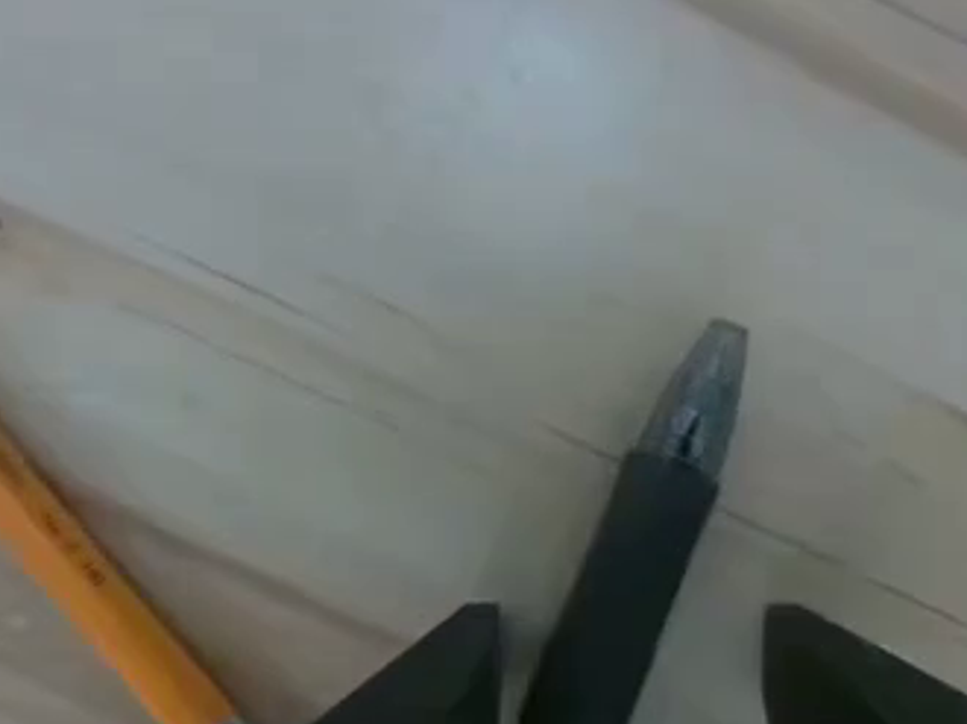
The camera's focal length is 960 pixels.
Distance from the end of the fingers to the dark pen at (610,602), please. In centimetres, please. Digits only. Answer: 1.0
